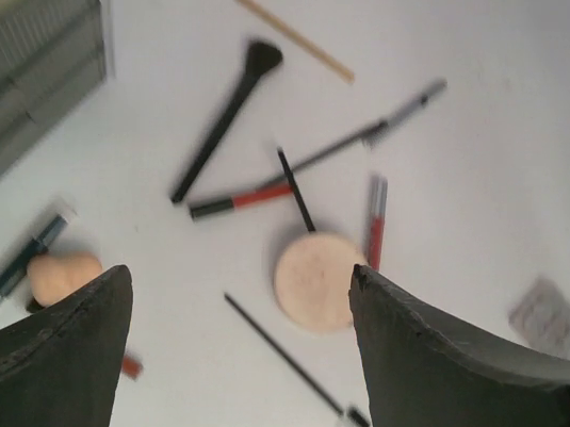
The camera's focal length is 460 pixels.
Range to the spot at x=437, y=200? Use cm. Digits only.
49.2
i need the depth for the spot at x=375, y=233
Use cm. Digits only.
44.9
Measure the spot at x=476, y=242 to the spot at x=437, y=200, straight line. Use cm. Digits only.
6.0
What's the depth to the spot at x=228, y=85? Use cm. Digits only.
44.6
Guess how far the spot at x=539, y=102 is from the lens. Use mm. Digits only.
570
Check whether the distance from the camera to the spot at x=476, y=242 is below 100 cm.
yes
